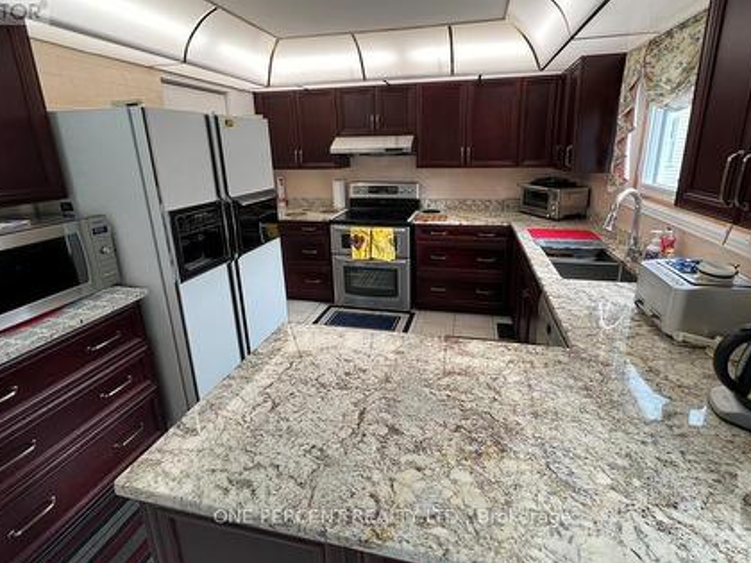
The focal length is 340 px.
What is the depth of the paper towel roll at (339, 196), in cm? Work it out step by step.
Edges: (338, 179), (339, 210)
Real span ≈ 35.4 cm
Span in the image = √((339 − 338)² + (210 − 179)²) = 31 px
Depth = focal length × real span ÷ span in the image = 340 × 35.4 ÷ 31 = 388.3 cm
